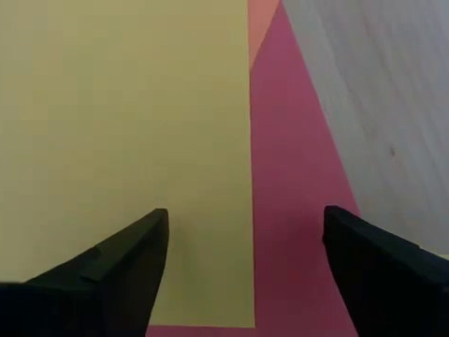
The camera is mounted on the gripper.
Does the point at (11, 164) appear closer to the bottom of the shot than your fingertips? no
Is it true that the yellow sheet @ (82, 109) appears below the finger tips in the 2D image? no
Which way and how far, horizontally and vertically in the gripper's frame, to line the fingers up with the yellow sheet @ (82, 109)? left 67 mm, then up 34 mm
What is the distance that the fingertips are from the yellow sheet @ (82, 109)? approx. 84 mm
